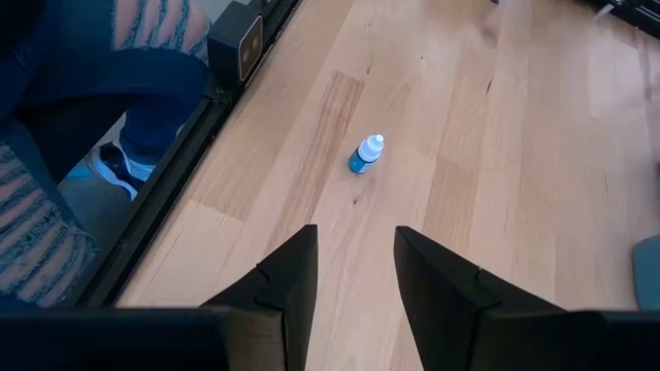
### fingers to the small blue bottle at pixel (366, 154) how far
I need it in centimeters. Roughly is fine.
approximately 17 cm

